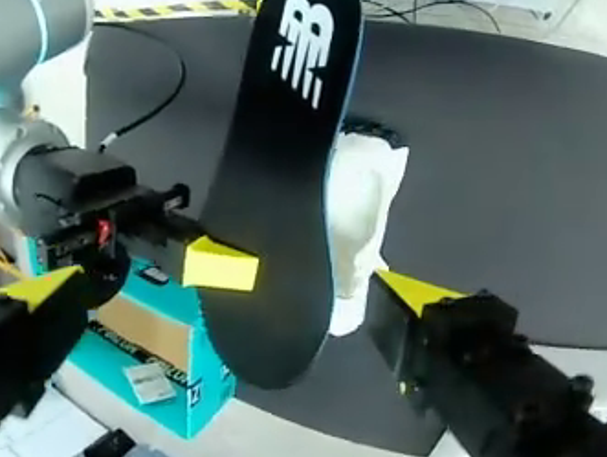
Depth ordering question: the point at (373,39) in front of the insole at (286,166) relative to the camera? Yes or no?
no
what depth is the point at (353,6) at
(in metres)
I'd estimate 0.169 m.
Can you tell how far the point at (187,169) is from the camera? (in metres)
0.608 m.
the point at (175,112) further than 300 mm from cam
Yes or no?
yes
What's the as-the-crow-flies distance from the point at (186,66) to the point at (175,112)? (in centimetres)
Around 7.9 cm, point to point.
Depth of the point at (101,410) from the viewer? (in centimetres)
That's 259.6 cm.
